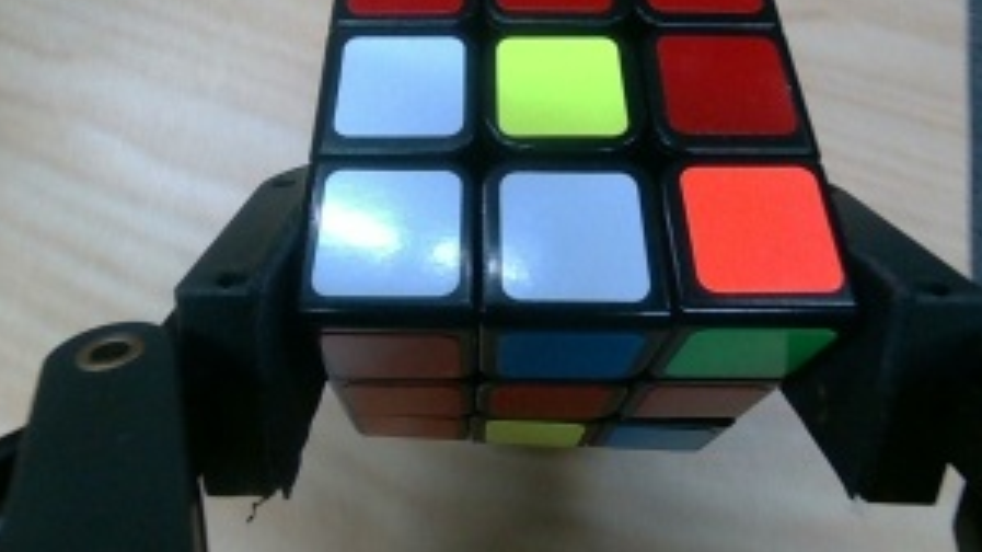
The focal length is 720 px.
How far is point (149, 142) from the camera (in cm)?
17.1
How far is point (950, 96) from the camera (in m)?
0.194
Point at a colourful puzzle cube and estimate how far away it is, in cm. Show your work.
Location: (573, 287)
Endpoints: (313, 190), (825, 190)
Size in pixels = 825 - 313 = 512 px
Real size: about 5.1 cm
Distance from the camera = focal length * real size / size in pixels = 720 * 5.1 / 512 = 7.2 cm
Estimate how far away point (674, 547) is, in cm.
13.4
